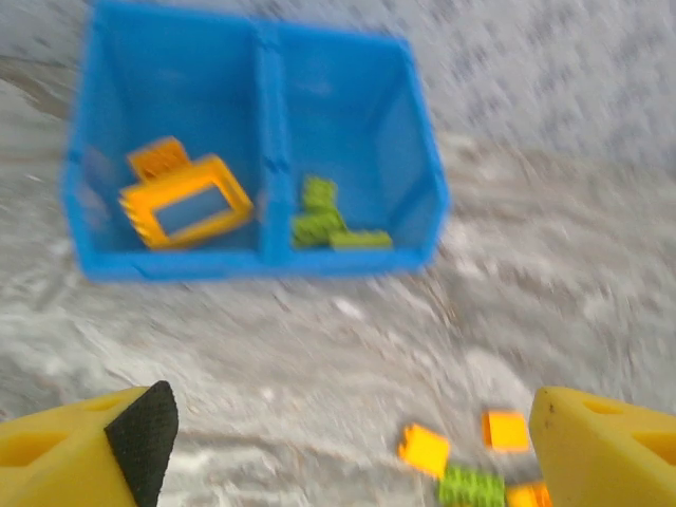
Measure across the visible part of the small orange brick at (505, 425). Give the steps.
True span ≈ 3.5 cm
Opposite edges: (505, 412), (505, 451)
Apparent span = 451 - 412 = 39 px
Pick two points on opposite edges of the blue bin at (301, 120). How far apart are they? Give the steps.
True span ≈ 30.0 cm
Opposite edges: (70, 140), (433, 140)
Apparent span = 433 - 70 = 363 px
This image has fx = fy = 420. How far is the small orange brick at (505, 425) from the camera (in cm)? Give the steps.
Depth = focal length · true span / apparent span = 420 · 3.5 / 39 = 37.7 cm
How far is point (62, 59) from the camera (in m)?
0.457
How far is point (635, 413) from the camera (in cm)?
7.4
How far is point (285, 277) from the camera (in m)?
0.420
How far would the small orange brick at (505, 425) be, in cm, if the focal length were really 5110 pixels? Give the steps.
Depth = focal length · true span / apparent span = 5110 · 3.5 / 39 = 458.6 cm
